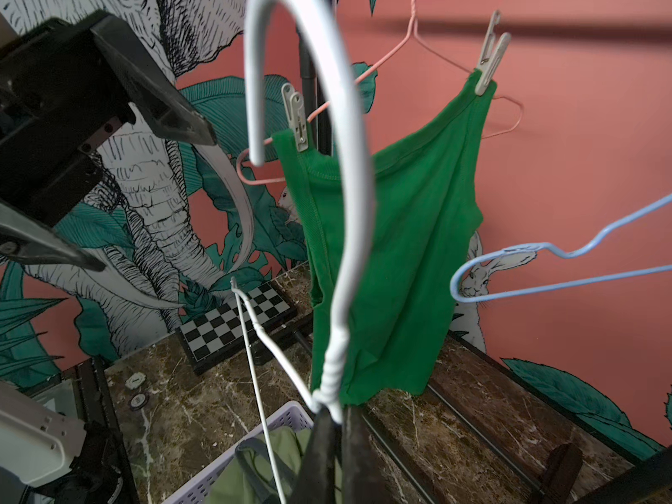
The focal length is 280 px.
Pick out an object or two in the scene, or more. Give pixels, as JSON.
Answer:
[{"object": "white hanger", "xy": [353, 174]}]

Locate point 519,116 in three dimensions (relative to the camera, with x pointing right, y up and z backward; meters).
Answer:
(0.338, 0.231, -0.526)

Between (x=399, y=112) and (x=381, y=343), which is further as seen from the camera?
(x=399, y=112)

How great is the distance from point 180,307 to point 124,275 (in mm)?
174

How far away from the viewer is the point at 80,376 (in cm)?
64.0

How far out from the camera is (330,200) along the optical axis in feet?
1.14

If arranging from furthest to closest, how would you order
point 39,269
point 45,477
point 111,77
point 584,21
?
1. point 39,269
2. point 584,21
3. point 45,477
4. point 111,77

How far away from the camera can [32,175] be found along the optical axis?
0.544ft

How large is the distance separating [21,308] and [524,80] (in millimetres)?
1026

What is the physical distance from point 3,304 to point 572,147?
1065 millimetres

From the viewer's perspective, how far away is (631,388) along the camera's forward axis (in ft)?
1.74

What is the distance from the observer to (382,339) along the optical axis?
0.51m

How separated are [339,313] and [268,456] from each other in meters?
0.46

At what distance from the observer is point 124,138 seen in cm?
55.0

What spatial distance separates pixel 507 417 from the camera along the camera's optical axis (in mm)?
591

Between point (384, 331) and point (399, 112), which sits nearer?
point (384, 331)

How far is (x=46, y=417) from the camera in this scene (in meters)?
0.38

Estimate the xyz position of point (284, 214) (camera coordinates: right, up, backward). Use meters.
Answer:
(-0.163, 0.110, -0.901)
